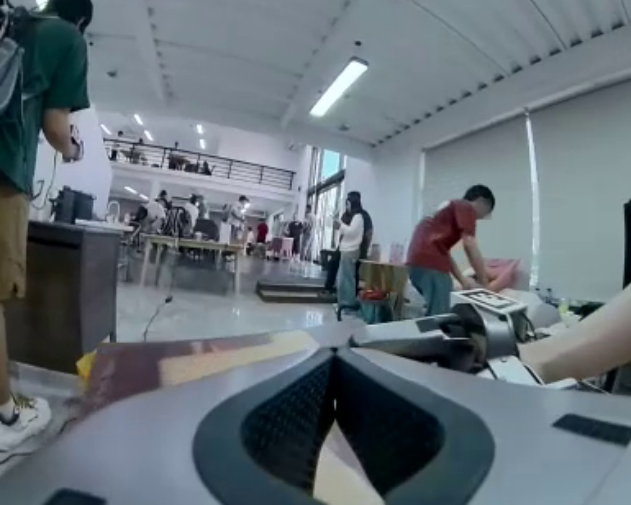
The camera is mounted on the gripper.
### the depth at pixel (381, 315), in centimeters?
243.7 cm

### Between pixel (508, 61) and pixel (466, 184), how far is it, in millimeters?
1586 mm

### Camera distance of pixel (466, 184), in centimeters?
285.8 cm

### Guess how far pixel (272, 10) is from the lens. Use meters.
1.658 m

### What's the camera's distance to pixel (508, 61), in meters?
1.717 m

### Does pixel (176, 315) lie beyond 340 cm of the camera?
no

